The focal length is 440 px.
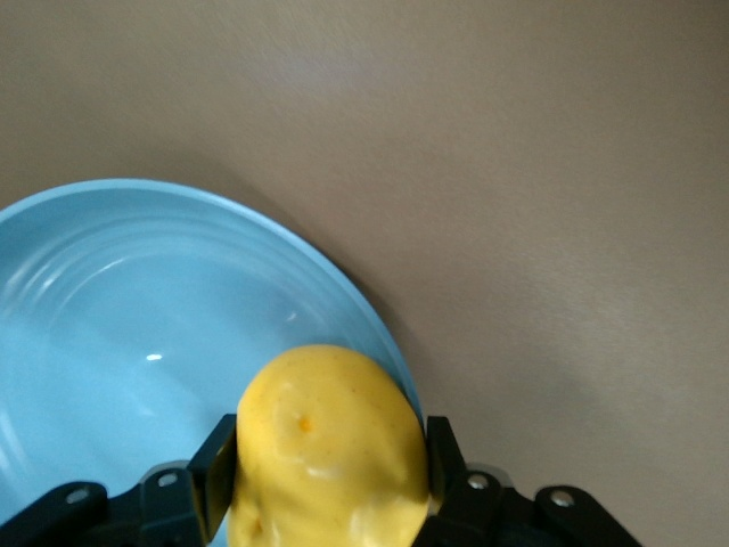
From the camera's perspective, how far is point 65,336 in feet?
0.586

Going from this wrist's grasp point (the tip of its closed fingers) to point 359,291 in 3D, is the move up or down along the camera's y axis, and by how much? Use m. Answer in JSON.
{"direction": "up", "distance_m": 0.053}

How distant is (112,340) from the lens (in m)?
0.179

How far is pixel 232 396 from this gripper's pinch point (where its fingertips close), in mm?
48

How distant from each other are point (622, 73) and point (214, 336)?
189mm

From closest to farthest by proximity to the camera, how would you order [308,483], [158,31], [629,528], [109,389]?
[308,483] < [158,31] < [109,389] < [629,528]

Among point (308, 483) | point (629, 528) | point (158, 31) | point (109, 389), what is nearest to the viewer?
point (308, 483)

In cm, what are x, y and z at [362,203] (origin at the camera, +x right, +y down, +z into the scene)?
(-0.2, -2.9, 17.7)

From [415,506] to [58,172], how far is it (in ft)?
0.595

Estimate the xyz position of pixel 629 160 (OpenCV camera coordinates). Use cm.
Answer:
(10.4, -4.6, 17.4)

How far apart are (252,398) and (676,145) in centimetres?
18.5

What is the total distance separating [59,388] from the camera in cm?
18.3

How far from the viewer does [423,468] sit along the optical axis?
139mm

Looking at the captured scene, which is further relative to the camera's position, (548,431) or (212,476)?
(548,431)

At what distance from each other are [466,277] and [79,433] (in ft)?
0.582

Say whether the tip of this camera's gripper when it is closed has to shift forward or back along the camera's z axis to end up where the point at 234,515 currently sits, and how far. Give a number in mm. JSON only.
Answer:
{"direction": "back", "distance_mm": 35}

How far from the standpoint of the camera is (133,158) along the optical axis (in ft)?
0.568

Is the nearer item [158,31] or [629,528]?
[158,31]

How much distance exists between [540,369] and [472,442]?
4.5cm

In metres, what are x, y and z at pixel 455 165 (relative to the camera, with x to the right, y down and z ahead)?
(0.035, -0.043, 0.174)

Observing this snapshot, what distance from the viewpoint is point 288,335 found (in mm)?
175

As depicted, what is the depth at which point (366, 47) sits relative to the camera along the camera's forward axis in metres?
0.165

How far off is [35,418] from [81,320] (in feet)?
0.160

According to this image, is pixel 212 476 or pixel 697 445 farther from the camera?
pixel 697 445

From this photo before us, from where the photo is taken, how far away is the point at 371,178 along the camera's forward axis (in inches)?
6.88

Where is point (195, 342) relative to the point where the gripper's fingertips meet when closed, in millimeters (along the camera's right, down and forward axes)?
(-59, -33, 15)

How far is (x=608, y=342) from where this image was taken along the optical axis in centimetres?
19.0
